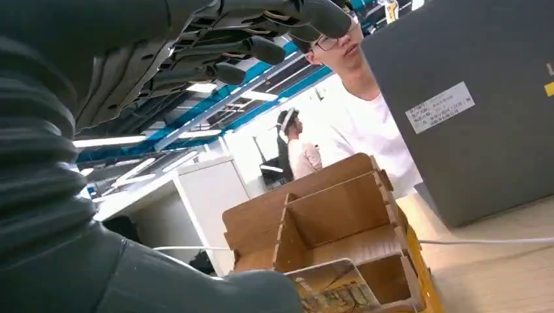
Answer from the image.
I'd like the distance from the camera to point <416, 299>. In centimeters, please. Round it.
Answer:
15 centimeters.
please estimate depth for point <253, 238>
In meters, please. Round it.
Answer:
0.36 meters.
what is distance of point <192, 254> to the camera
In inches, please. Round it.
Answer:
31 inches.
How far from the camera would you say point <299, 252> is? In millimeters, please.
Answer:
290 millimeters.
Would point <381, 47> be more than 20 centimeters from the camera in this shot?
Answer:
Yes.
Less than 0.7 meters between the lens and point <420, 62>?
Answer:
Yes.
